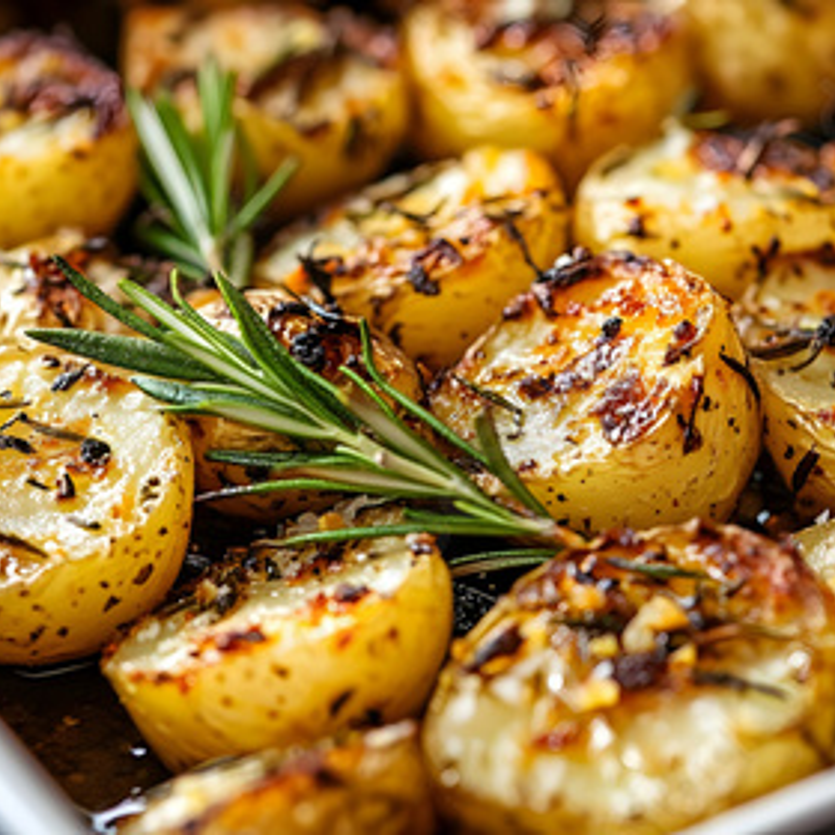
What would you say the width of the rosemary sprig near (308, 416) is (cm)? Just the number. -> 2.8
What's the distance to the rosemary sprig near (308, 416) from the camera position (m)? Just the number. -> 0.294
